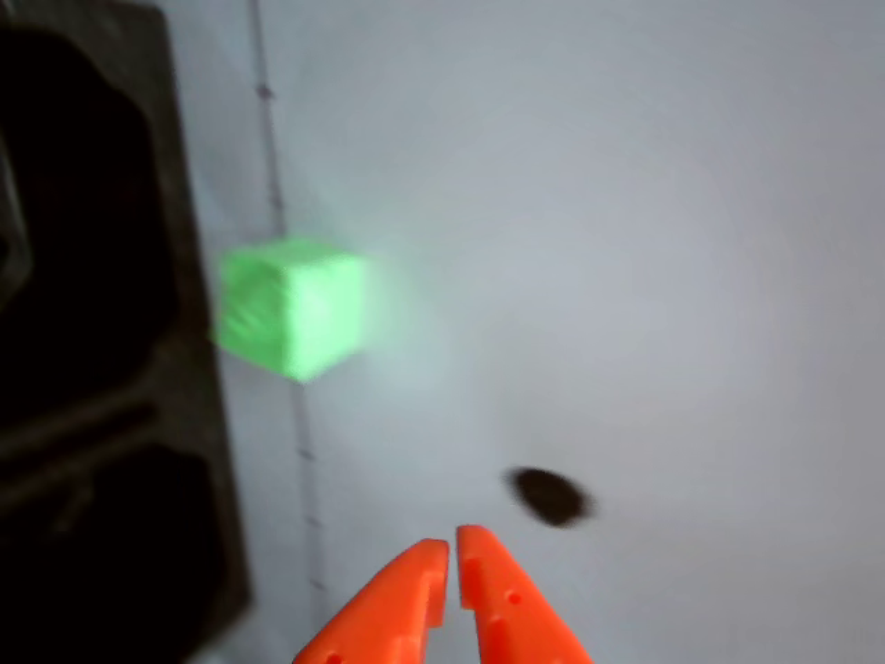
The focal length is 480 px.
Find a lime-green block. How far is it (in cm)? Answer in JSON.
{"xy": [291, 291], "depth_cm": 13.1}
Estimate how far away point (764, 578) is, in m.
0.125
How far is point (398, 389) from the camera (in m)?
0.165
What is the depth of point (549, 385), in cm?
13.8
